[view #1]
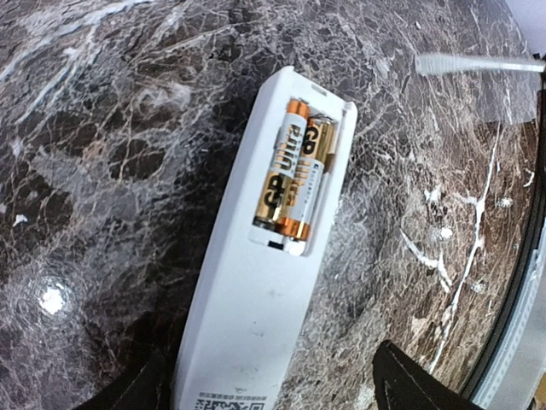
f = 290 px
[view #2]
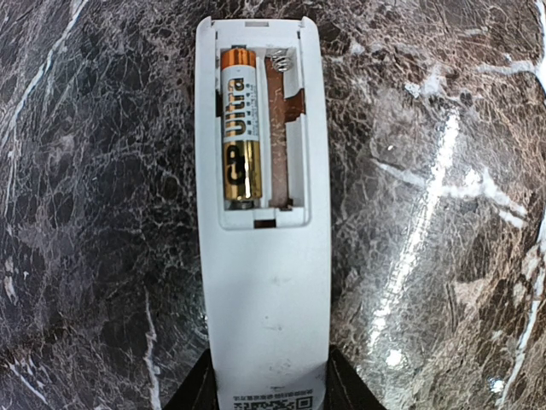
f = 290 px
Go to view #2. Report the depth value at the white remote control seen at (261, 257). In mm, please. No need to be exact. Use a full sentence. The depth of the white remote control seen at (261, 257) is 76 mm.
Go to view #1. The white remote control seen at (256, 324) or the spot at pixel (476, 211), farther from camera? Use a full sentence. Ranking the white remote control seen at (256, 324) and the spot at pixel (476, 211) by depth, the farther comes out as the spot at pixel (476, 211).
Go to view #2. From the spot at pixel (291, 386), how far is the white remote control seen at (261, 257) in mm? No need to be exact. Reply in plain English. Straight-line distance, the spot at pixel (291, 386) to the white remote control seen at (261, 257): 43 mm.
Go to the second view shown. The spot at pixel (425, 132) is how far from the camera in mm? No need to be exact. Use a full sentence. The estimated depth of the spot at pixel (425, 132) from the camera is 89 mm.
